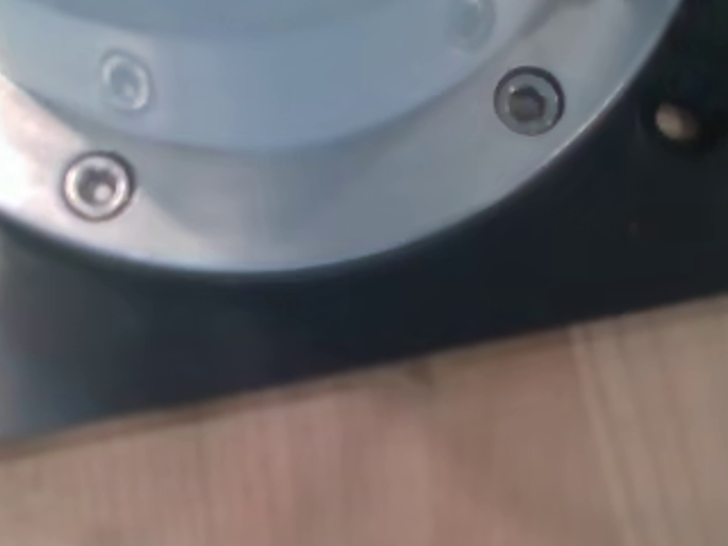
What depth does the camera see the black plate at pixel x=360, y=303 at? Answer: around 7 inches
Please estimate how far point x=32, y=453 lies from the black plate at pixel x=360, y=303. Answer: around 2 inches
How far from the camera would you say point x=14, y=294 is? Answer: around 7 inches
How far apart, point to point, are point x=253, y=469 and point x=296, y=69? Answer: around 3 inches
Could you estimate how far point x=296, y=69 is from the camera? Answer: around 5 inches
